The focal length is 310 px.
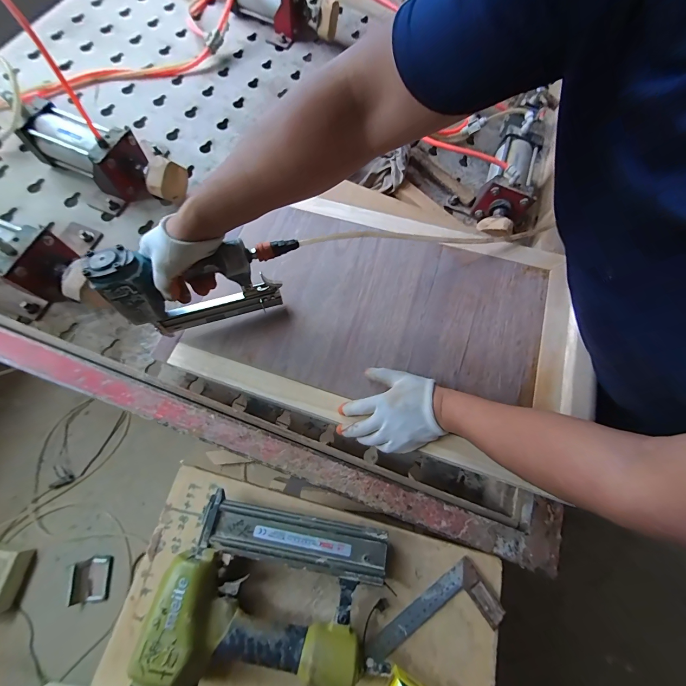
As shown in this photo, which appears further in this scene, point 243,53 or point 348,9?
point 348,9

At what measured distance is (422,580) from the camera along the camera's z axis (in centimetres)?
41.3

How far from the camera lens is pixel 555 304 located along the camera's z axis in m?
0.527

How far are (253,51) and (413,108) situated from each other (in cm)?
93.6

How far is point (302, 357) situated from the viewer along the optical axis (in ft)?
1.697

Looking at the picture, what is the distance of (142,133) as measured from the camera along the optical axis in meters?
0.743

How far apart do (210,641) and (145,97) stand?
1114 millimetres

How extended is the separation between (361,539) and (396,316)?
0.342 m

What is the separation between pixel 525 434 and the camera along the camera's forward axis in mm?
311

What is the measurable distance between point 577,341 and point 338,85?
0.493 m

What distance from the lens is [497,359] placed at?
50.8 cm

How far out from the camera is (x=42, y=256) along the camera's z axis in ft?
1.758

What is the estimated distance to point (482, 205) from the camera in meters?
0.729

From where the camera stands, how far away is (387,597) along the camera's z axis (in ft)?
1.335

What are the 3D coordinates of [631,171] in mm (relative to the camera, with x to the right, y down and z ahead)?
(213, -127, 228)

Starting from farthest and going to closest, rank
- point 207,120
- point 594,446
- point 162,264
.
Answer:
point 207,120 > point 162,264 > point 594,446

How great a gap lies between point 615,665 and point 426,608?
1.198 metres

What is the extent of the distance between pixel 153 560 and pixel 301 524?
221mm

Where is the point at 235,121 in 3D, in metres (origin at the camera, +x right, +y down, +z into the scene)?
(-0.277, -0.571, 0.798)

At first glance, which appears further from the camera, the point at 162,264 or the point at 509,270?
the point at 509,270

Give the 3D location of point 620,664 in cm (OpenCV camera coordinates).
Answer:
(88.3, 102.2, 98.3)

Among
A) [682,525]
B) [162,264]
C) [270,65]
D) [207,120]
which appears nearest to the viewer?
[682,525]
